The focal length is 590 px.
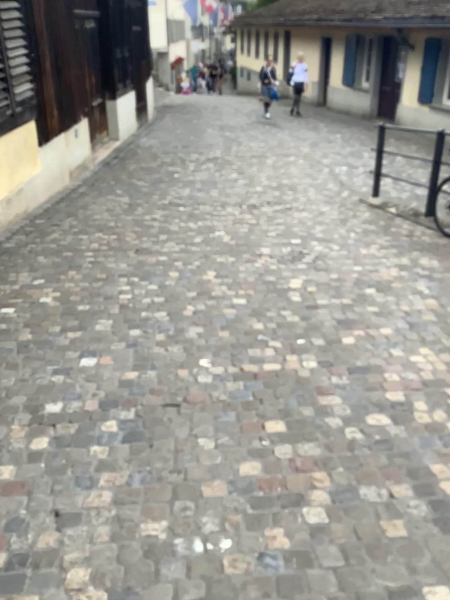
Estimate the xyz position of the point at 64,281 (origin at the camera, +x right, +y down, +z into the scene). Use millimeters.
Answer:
(-1255, -144, 4655)

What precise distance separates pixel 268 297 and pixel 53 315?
152 cm

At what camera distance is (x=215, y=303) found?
4.22 metres

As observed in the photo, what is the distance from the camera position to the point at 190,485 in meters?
2.30

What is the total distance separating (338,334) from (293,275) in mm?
1133

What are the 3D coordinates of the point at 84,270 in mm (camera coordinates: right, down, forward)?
(-1157, -244, 4887)

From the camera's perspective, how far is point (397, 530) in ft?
6.65

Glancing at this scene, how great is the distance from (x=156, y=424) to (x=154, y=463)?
0.31 meters

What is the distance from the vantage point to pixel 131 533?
6.73ft

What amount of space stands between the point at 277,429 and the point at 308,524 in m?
0.64

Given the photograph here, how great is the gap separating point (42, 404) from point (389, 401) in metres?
1.71

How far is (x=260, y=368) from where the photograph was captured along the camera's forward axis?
3274mm

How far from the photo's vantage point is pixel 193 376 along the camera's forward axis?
10.5 ft

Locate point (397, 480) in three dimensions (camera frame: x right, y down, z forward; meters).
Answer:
(0.68, 0.71, 2.29)

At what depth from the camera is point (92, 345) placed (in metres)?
3.57

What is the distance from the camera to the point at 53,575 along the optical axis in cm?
187

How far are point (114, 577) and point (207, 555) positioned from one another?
303 mm

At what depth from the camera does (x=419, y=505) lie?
2145 mm
